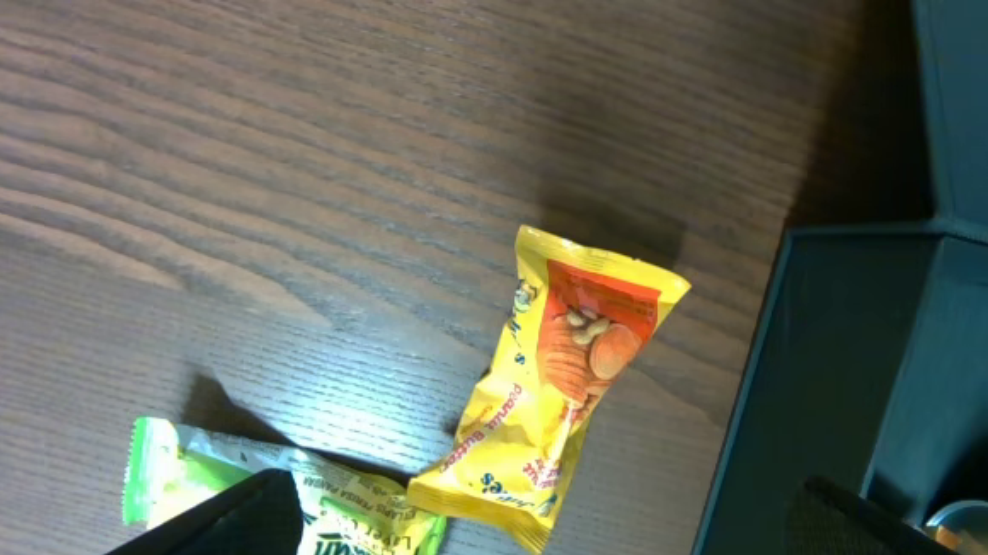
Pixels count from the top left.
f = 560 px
(1) Estimate how far the packet seen at x=593, y=303 sits to the left or right of the gripper tips. Report lengths in centimetres. Count right as positive.
Solution: +1.9
(2) At what distance from the camera does the packet seen at x=593, y=303 appear (centimetres)?
Solution: 19.0
